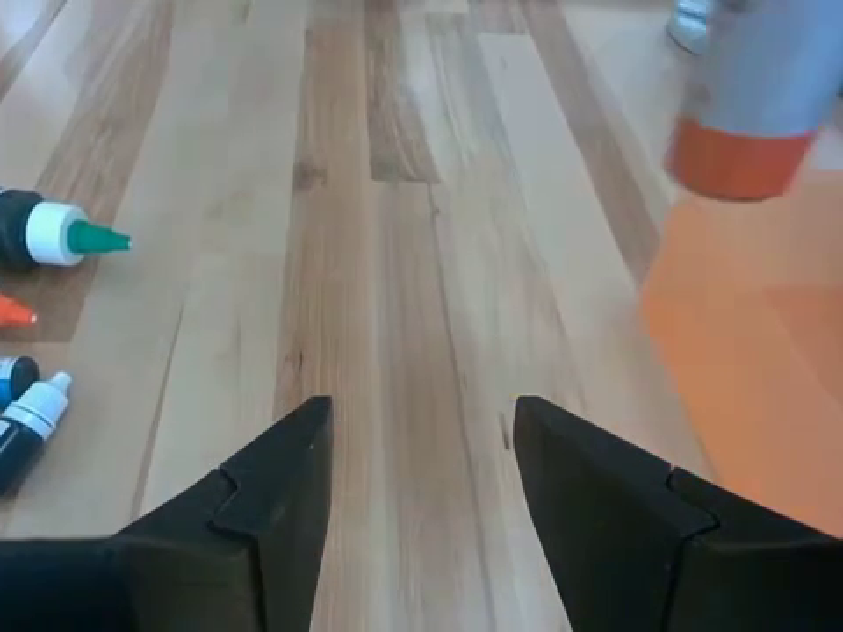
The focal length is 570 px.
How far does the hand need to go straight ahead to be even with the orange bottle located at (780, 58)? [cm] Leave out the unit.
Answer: 5.6
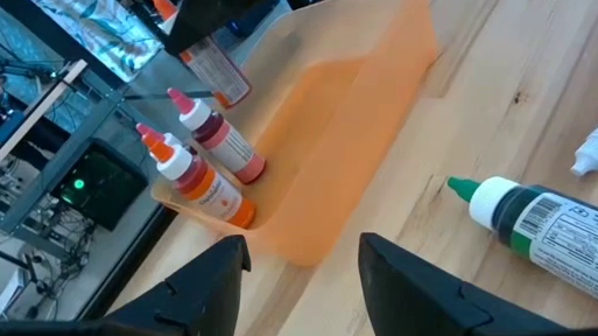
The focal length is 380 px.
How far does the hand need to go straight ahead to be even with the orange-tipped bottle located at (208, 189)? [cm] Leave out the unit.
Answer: 19.4
